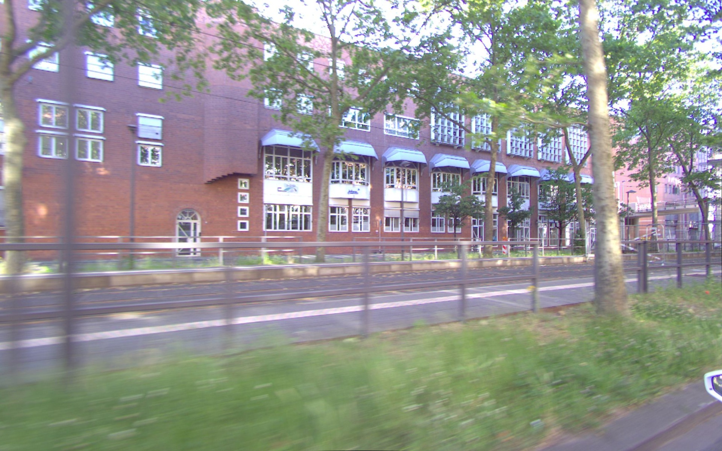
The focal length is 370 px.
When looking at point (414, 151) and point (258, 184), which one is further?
point (414, 151)

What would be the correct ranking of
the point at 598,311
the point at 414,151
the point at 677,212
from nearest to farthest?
the point at 598,311
the point at 414,151
the point at 677,212

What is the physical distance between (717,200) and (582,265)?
34111mm

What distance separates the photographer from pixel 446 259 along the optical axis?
1589 centimetres

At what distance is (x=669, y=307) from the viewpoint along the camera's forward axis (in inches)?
239

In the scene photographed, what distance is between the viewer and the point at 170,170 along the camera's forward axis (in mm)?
25402

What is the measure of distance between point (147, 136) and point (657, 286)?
27.6 m

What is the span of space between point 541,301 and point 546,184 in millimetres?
38186

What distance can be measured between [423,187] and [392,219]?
484 cm

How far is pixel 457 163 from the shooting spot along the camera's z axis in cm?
3616

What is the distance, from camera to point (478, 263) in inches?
663

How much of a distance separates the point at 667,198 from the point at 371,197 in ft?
139

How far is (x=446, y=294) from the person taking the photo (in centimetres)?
651

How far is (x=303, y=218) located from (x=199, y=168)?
9094 millimetres

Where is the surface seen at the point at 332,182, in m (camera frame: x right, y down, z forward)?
(-2.58, -3.68, 31.13)

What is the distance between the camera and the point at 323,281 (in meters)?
10.9

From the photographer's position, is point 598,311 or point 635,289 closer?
point 598,311

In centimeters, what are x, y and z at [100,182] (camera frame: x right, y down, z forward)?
(-1671, -278, 2348)

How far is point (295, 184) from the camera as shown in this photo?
29.8 meters

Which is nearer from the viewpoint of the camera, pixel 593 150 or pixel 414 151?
pixel 593 150

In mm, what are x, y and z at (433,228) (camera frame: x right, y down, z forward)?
(6982, 34, 36959)

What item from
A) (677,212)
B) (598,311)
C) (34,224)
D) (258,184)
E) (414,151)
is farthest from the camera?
(677,212)

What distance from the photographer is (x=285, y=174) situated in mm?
29431
